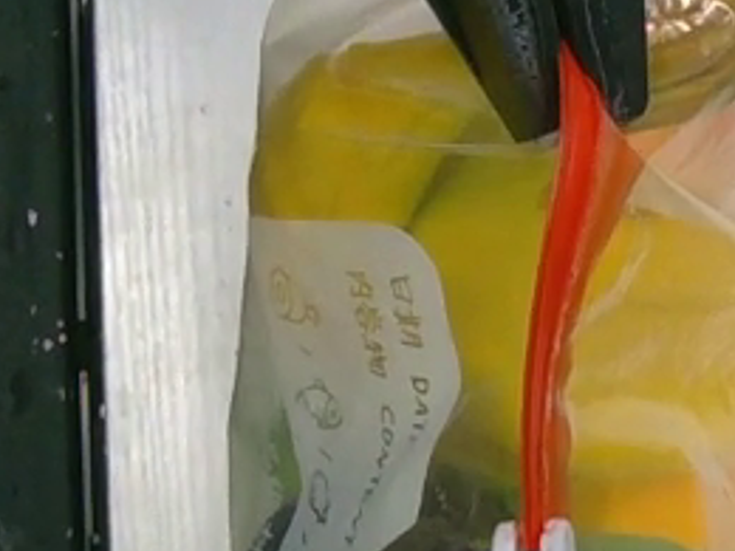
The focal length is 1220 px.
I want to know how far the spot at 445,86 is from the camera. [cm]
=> 17.0cm
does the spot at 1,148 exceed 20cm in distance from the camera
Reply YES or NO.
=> YES
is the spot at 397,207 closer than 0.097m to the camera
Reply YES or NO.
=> NO
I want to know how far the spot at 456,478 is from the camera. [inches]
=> 6.3in
